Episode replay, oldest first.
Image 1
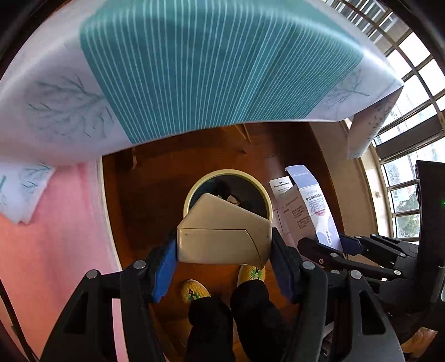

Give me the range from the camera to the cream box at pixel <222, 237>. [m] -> ~0.099 m
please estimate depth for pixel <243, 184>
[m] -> ~0.509 m
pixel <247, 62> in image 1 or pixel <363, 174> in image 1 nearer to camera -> pixel <247, 62> in image 1
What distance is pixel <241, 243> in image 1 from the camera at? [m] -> ~0.099 m
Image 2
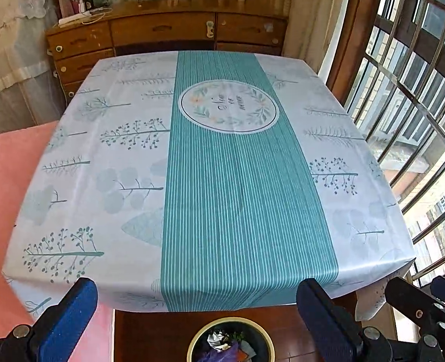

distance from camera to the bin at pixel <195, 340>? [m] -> ~0.536 m
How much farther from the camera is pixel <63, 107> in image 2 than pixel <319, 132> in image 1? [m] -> 0.500 m
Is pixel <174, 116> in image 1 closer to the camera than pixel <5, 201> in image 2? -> yes
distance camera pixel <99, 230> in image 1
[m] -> ~0.282 m
